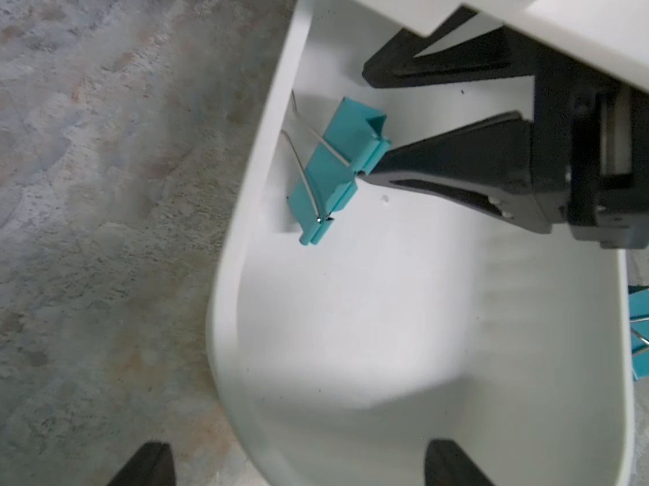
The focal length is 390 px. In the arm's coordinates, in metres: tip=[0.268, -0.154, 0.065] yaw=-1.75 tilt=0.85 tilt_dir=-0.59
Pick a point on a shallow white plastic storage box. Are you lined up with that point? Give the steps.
Shallow white plastic storage box: at (410, 367)
Going straight down, the gripper lands at: (236, 429)
Offset right in the image ≈ 0.083 m
Offset up in the image ≈ 0.019 m
Image right, in the arm's axes = (cos(yaw), sin(yaw)) = (cos(-1.75), sin(-1.75)) = (-0.178, -0.984)
Image up, in the arm's axes = (-sin(yaw), cos(yaw)) = (0.984, -0.178)
Move = offset right * image right + offset up * image up = 0.083 * (-0.178, -0.984) + 0.019 * (0.984, -0.178) = (0.004, -0.085) m
New position = tip + move = (0.268, -0.154) + (0.004, -0.085) = (0.272, -0.239) m
Length of the move = sqrt(0.004^2 + (-0.085)^2) = 0.085 m
Lined up (within 0.02 m)? 0.085 >= 0.02, so no
